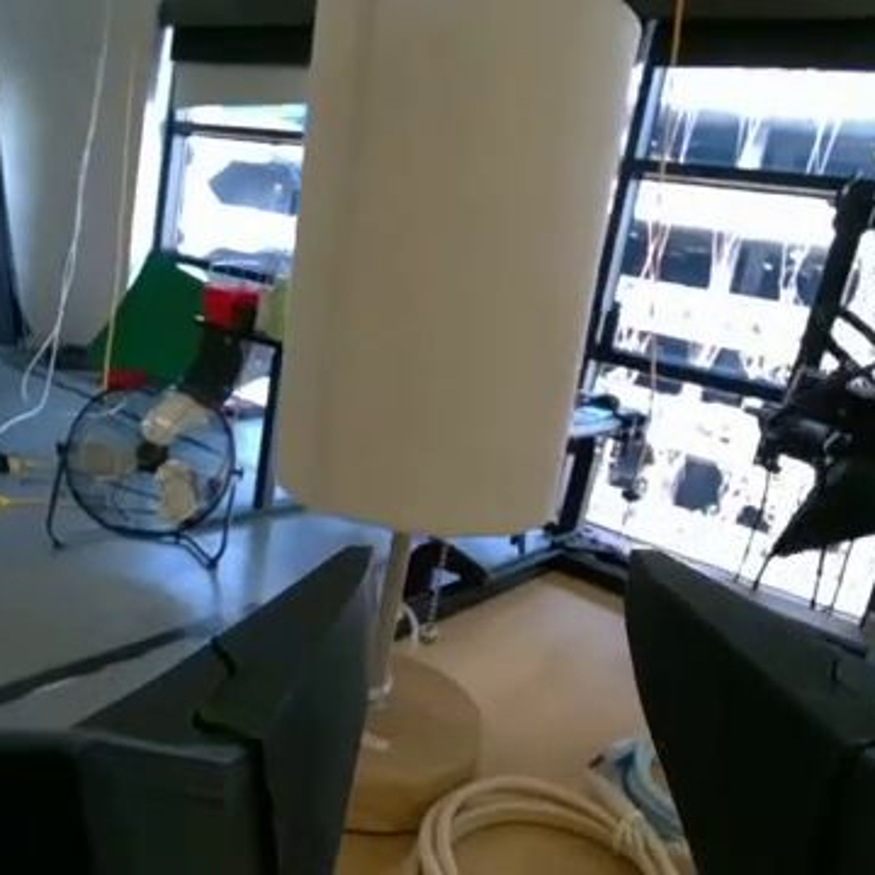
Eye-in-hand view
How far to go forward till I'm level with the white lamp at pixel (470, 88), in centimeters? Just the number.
26.3

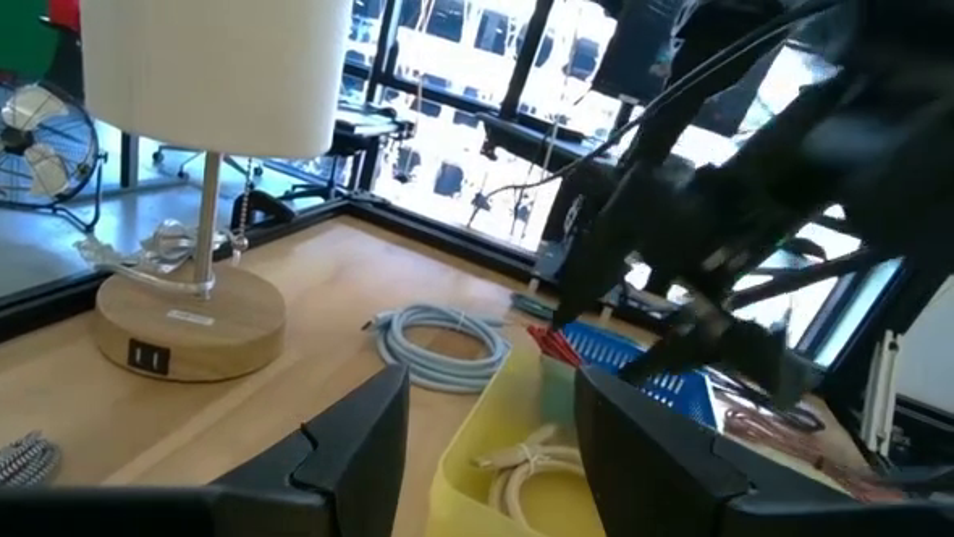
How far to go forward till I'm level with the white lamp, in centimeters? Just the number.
21.6

